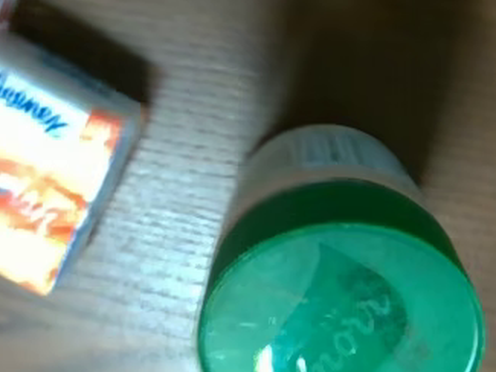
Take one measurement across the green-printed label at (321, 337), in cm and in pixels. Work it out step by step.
Physical size ≈ 2.1 cm
Edges: (286, 320), (379, 366)
Apparent size = sqrt((379 - 286)^2 + (366 - 320)^2) = 104 px
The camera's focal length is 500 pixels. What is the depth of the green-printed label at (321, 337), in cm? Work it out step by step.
Depth = focal length * physical size / apparent size = 500 * 2.1 / 104 = 10.1 cm
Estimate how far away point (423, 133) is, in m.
0.176
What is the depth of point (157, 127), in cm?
17.6
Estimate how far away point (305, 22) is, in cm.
16.0
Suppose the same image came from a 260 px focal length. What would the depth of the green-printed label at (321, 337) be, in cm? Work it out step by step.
Depth = focal length * physical size / apparent size = 260 * 2.1 / 104 = 5.2 cm
